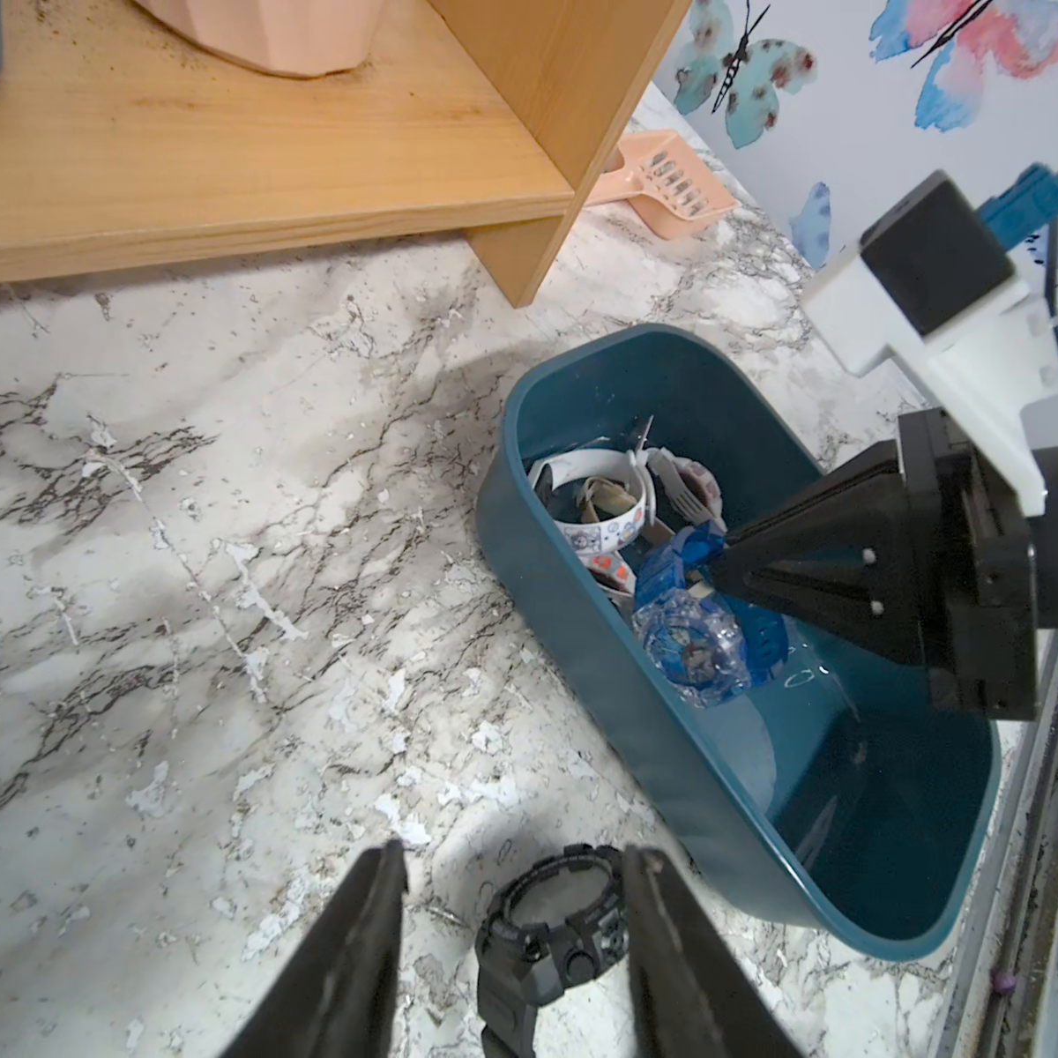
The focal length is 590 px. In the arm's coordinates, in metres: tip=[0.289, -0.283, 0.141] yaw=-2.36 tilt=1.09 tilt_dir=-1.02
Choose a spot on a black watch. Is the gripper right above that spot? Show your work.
Black watch: pixel (551, 935)
Going straight down, the gripper lands at: (356, 913)
Offset right in the picture: about 0.049 m
Offset up in the picture: about -0.006 m
Picture right, in the arm's axes = (cos(yaw), sin(yaw)) = (cos(-2.36), sin(-2.36)) = (-0.710, -0.704)
Picture up, in the arm's axes = (-sin(yaw), cos(yaw)) = (0.704, -0.710)
Move = offset right * picture right + offset up * picture up = 0.049 * (-0.710, -0.704) + (-0.006) * (0.704, -0.710) = (-0.039, -0.030) m
Goal = tip + move = (0.289, -0.283) + (-0.039, -0.030) = (0.250, -0.313) m
Length of the move = sqrt((-0.039)^2 + (-0.030)^2) = 0.049 m
Lined up (within 0.02 m)? 0.049 >= 0.02, so no
